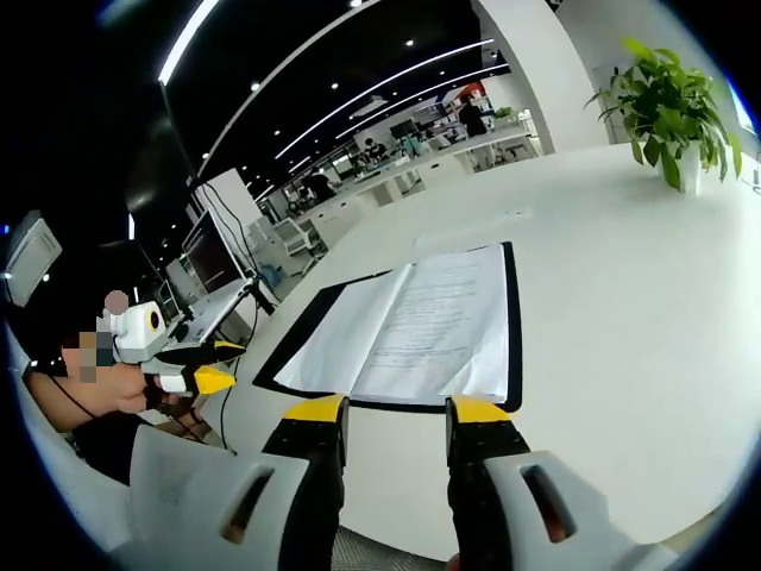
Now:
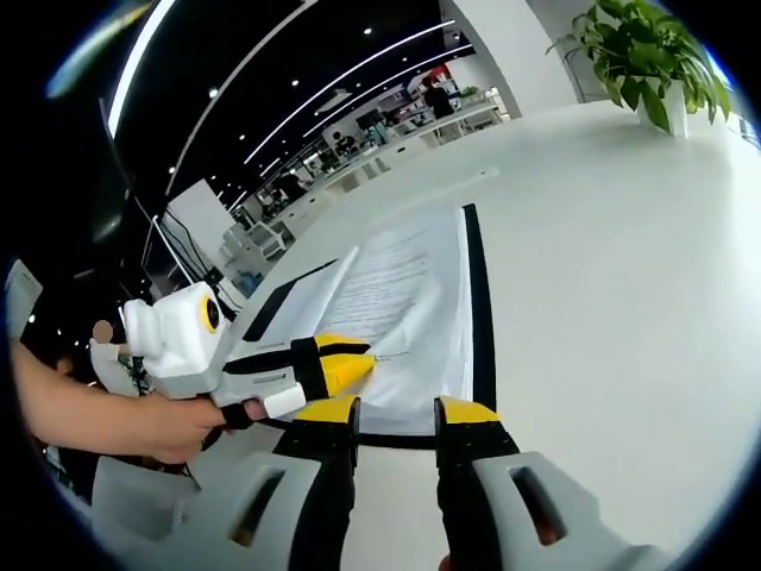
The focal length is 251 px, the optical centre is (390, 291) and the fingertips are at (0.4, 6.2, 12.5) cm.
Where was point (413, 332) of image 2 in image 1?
[466, 338]
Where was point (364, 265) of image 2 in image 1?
[420, 281]
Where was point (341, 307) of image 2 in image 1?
[403, 313]
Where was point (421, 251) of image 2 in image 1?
[469, 277]
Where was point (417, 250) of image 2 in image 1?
[466, 276]
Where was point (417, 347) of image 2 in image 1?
[469, 353]
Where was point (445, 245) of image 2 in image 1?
[488, 275]
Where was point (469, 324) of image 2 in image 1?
[506, 338]
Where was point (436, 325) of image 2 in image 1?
[484, 335]
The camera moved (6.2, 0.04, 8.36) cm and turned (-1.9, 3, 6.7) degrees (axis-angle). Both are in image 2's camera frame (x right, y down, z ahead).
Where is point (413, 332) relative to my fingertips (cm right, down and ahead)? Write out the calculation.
In image 1: (466, 338)
Lens distortion: too large to triangulate
Estimated depth: about 20.3 cm
Right of the camera = (x - centre x) * depth / focal length = (413 - 390) * 20.3 / 251 = 1.9 cm
Down from the camera = (y - centre y) * depth / focal length = (332 - 291) * 20.3 / 251 = 3.3 cm
From the fingertips = (right, down, depth) - fingertips = (1.9, 3.3, 20.3) - (0.4, 6.2, 12.5) = (1.5, -2.9, 7.8) cm
Is that point where the fingertips would close? no
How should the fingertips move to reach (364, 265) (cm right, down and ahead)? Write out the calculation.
In image 1: (420, 281)
Lens distortion: small
Without the rotation = (420, 281) rotated by (1.9, -3, -6.7) degrees = (405, 270)
Disparity in x = 405 - 364 = 41 px
Pixels from centre = 405 - 390 = 15 px
Depth = (focal length * move right - pixels from centre * move ahead) / disparity = (251 * 6.2 - 15 * 8.36) / 41 = (1556.2 - 125.4) / 41 = 1430.8 / 41 = 34.9 cm
Right of the camera = (x - centre x) * depth / focal length = (364 - 390) * 34.9 / 251 = -3.6 cm
Down from the camera = (y - centre y) * depth / focal length = (265 - 291) * 34.9 / 251 = -3.6 cm
From the fingertips = (right, down, depth) - fingertips = (-3.6, -3.6, 34.9) - (0.4, 6.2, 12.5) = (-4.0, -9.8, 22.4) cm
Is that point where the fingertips would close? no
